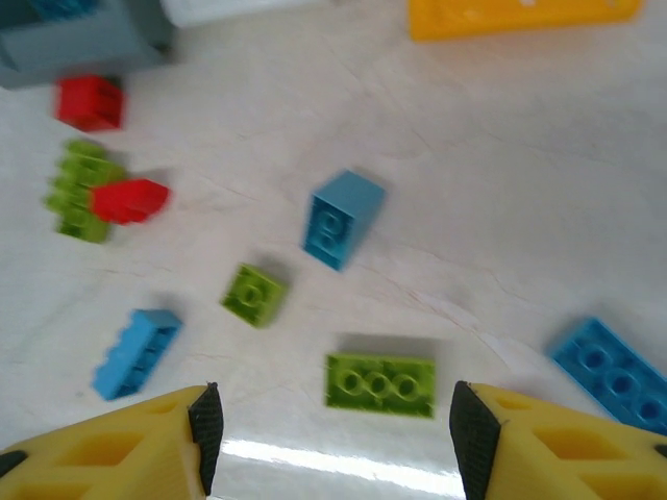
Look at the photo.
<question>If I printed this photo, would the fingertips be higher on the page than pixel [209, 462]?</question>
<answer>yes</answer>
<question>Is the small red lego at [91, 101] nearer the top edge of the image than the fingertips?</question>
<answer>yes</answer>
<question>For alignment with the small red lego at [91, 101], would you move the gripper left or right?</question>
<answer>left</answer>
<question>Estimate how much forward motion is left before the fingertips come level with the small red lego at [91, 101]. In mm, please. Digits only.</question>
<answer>260</answer>
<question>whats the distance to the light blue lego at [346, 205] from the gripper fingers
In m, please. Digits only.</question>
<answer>0.158</answer>
